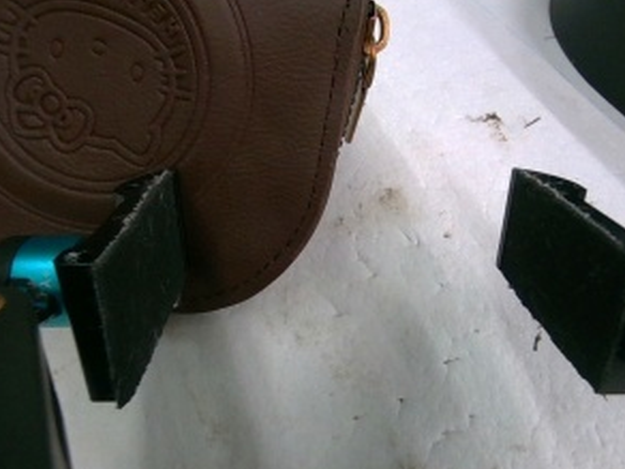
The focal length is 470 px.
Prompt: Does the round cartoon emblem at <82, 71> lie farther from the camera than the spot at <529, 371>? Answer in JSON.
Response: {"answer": false}

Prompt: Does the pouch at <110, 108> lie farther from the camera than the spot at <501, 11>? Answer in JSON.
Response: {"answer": false}

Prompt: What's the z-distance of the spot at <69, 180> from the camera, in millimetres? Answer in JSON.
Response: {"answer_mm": 95}

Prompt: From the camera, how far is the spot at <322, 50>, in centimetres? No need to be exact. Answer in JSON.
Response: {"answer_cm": 9}

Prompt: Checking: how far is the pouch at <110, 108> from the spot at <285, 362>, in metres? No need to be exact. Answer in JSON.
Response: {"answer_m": 0.07}

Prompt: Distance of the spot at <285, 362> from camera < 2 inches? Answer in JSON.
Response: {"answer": false}

